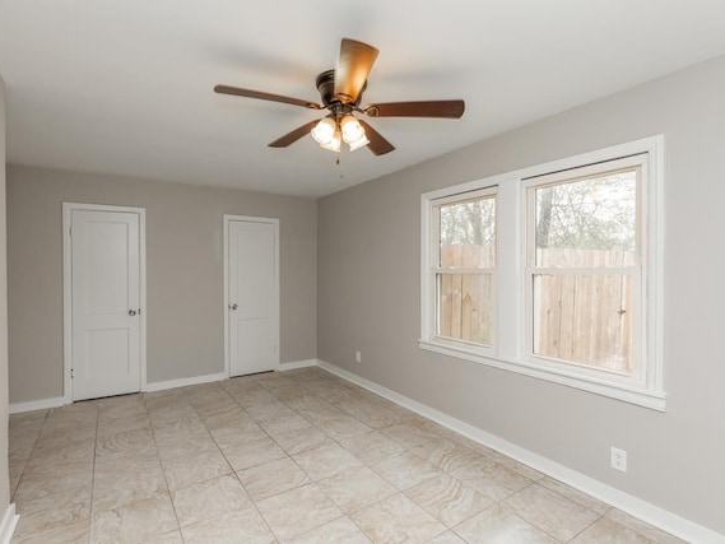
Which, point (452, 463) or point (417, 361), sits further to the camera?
point (417, 361)

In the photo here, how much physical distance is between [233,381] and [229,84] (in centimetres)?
369

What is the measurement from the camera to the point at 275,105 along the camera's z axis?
2.46m

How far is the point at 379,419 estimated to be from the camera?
3.63 m

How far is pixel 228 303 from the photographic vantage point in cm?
499

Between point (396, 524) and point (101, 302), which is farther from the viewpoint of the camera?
point (101, 302)

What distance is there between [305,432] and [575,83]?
3.19 metres

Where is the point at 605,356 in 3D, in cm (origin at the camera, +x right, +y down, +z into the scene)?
(152, 53, 245)

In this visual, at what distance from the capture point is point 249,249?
5.12 meters

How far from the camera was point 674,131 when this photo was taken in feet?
6.80

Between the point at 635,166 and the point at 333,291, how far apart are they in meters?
3.67

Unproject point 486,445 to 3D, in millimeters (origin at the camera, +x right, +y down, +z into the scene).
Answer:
(974, 1366, 3086)

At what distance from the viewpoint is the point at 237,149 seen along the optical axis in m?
3.38

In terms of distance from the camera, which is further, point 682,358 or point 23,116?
point 23,116

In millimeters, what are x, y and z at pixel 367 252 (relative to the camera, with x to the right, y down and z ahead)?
(57, -223, 4539)

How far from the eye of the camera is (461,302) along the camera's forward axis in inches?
136

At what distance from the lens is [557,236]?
272cm

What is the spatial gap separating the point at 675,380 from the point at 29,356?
5336 mm

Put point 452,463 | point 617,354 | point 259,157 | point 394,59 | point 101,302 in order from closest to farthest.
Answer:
point 394,59 < point 617,354 < point 452,463 < point 259,157 < point 101,302

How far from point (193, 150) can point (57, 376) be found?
2797mm

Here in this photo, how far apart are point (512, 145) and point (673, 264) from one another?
1325 millimetres

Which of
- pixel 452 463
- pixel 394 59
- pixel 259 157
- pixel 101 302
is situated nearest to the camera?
pixel 394 59

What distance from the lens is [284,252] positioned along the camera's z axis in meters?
5.39
